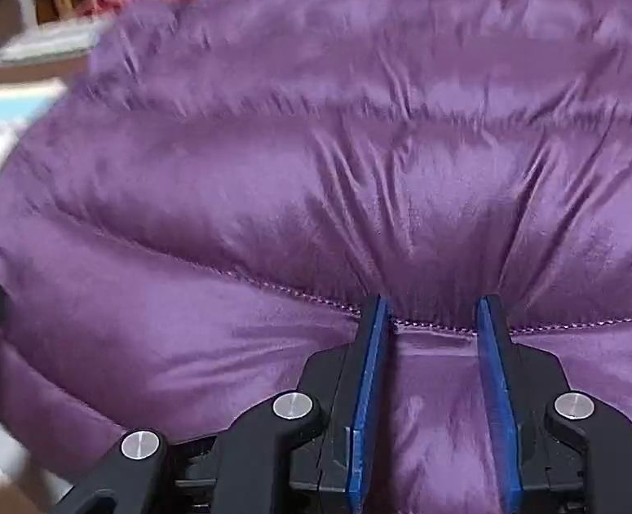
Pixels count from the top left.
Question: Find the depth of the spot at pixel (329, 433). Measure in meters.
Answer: The depth is 0.078 meters.

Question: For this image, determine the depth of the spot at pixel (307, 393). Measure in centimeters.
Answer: Estimated at 8.3 centimeters.

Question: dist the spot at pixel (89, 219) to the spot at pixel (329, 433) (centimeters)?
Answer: Looks like 11.8 centimeters.

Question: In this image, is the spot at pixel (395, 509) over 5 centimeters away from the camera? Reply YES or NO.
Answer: YES.

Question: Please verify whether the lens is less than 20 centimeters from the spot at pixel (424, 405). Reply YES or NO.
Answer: YES.

